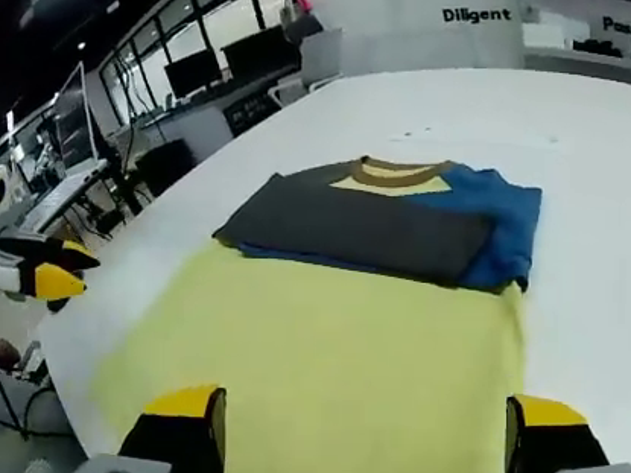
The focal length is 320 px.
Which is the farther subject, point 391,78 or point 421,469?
point 391,78

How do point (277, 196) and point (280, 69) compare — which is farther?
point (280, 69)

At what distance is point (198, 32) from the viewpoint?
3.560 m

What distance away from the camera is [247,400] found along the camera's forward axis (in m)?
0.206

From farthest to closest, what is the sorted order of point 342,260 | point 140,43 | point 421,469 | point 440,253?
point 140,43 > point 342,260 > point 440,253 > point 421,469

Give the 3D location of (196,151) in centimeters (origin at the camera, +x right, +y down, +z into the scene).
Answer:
(-94.6, -66.8, 235.0)

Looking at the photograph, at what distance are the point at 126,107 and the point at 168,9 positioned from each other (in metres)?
2.258

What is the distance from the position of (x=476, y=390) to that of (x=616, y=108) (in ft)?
2.197

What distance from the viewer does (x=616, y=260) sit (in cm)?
17.9

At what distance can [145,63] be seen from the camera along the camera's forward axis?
14.110ft

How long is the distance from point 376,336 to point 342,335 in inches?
0.99

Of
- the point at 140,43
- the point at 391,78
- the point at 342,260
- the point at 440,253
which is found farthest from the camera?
the point at 140,43

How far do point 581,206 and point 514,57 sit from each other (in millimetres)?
2440

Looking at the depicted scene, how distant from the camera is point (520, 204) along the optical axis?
0.264m

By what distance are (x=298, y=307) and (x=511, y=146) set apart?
354 millimetres

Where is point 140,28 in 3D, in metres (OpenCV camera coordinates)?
(-3.000, -3.390, 3.864)

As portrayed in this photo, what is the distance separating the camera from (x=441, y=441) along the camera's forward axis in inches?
5.62

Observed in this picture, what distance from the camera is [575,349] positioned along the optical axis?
148mm

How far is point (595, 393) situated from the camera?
0.120 m

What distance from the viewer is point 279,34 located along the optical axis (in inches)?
113.65

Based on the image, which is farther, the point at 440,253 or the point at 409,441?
the point at 440,253

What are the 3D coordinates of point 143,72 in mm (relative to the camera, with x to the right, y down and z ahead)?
(-3056, -2813, 4441)

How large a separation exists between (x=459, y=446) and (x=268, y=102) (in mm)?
2488
